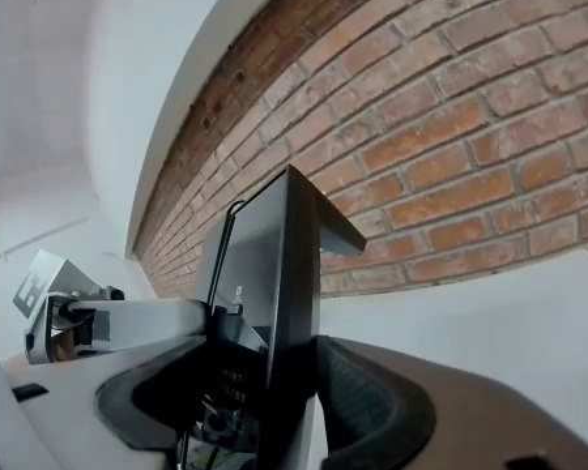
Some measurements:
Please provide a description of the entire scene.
A dark, flat, panel-like object stands in the middle of the view between two dark gripper fingers, with a thin black cord running along one edge. Behind it is a white wall with a broad band of exposed red brick. White mechanical parts are visible on the left, and the view is tilted and distorted.

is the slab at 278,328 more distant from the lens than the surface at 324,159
No.

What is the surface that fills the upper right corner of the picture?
It is a wall of reddish-brown bricks.

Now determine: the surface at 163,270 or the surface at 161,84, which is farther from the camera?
The surface at 163,270.

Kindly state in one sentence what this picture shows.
The picture shows a tilted, wide-angle view of a dark panel-like object between gripper fingers, with a partly brick wall behind it.

